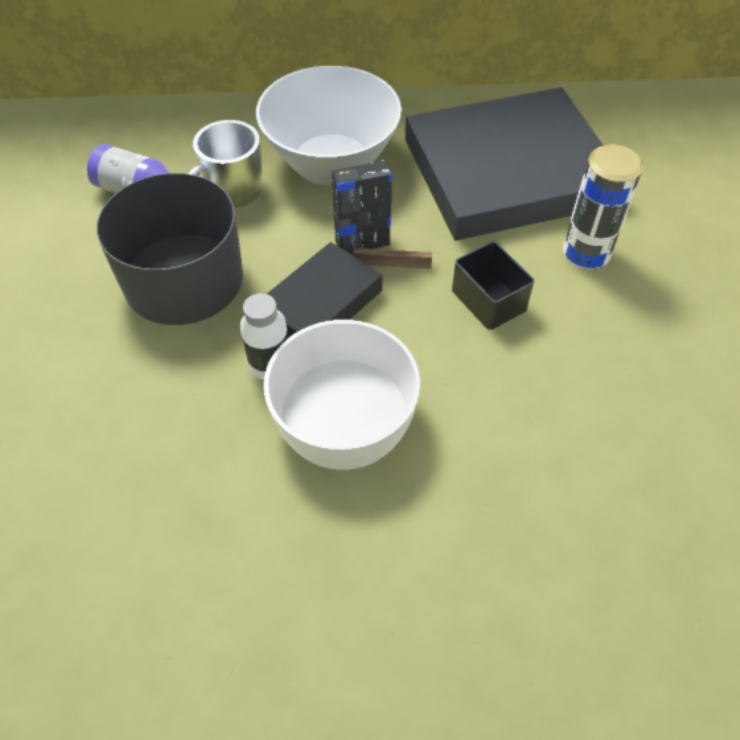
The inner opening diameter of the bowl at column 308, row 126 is 6.4in.
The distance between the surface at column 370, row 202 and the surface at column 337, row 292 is 4.1in.
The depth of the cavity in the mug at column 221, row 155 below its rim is 2.5in.
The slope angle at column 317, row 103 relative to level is 62 degrees.
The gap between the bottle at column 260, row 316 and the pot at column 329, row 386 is 0.3in.
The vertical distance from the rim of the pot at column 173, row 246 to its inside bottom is 3.4in.
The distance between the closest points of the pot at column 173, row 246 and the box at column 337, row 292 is 1.4in.
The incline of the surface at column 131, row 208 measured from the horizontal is 88 degrees.
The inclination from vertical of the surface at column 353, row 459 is 10 degrees.
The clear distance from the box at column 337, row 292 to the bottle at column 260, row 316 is 0.5in.
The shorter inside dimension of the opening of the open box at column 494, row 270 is 2.0in.
